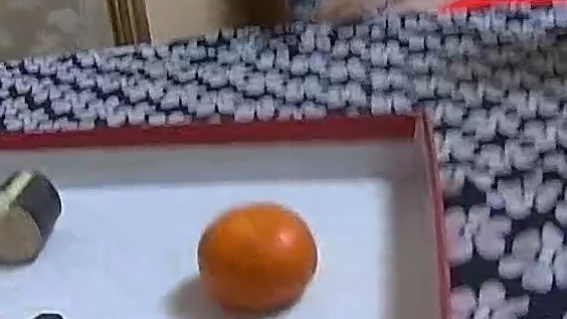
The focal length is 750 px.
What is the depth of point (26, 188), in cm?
33.6
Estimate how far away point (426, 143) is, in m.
0.352
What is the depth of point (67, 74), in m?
0.658
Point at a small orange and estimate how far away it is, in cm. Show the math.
Position in the image: (256, 253)
Edges: (198, 268), (316, 249)
Span in pixels = √((316 − 198)² + (268 − 249)²) = 120 px
True span ≈ 4.5 cm
Distance = focal length × true span / span in pixels = 750 × 4.5 / 120 = 28.1 cm
